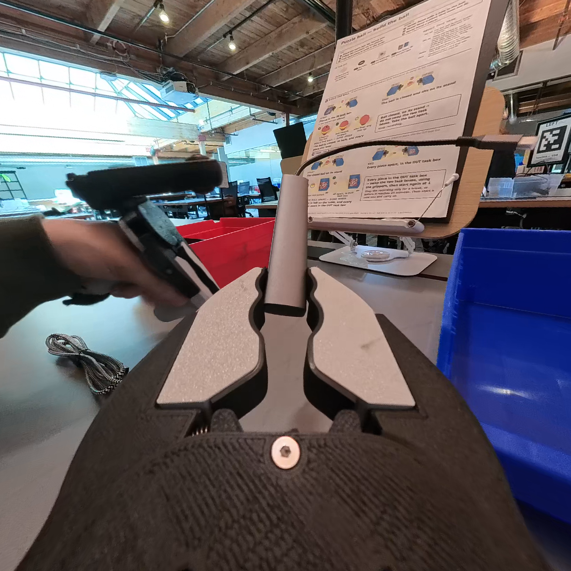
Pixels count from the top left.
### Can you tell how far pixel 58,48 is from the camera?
368 cm

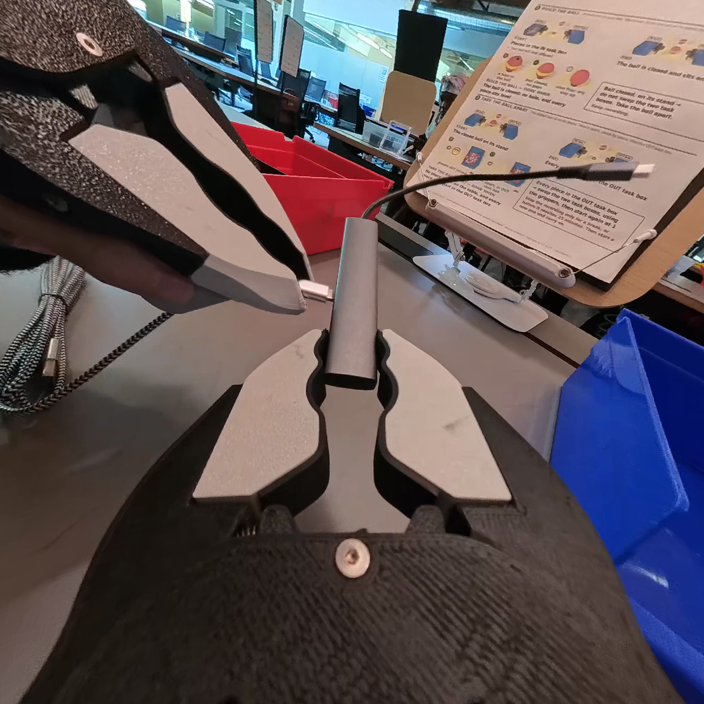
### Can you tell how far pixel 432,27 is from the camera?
143 cm

